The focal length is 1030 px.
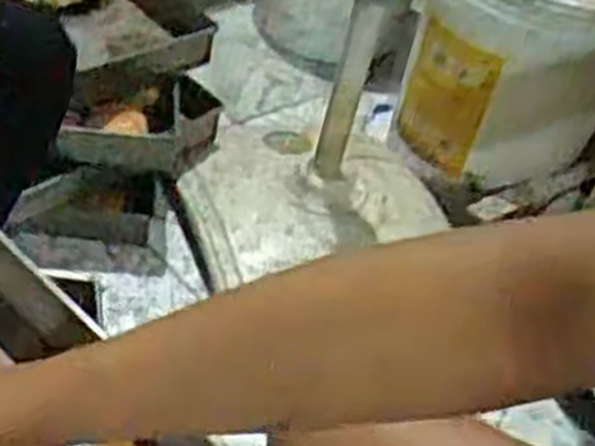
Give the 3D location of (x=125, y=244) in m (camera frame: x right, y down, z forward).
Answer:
(-0.245, 0.030, 1.455)

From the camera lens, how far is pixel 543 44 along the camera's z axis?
1547 millimetres

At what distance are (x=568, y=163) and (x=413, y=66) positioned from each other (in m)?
0.28

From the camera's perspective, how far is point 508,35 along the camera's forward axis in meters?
1.55

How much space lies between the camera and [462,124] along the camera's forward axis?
1664 mm

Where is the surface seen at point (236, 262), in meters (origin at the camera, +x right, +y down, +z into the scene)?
(-0.086, 0.055, 1.452)

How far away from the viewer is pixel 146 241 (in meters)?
1.48

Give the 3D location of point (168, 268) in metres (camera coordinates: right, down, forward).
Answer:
(-0.184, 0.065, 1.467)

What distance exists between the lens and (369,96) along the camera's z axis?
6.168ft

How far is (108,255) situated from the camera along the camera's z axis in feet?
4.71

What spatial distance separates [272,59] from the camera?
1.99 meters

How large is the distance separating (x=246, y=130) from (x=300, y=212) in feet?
0.95

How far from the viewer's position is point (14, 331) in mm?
707

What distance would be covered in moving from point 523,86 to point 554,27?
0.10m

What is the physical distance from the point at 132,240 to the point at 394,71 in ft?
1.94

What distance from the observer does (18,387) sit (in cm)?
45.2
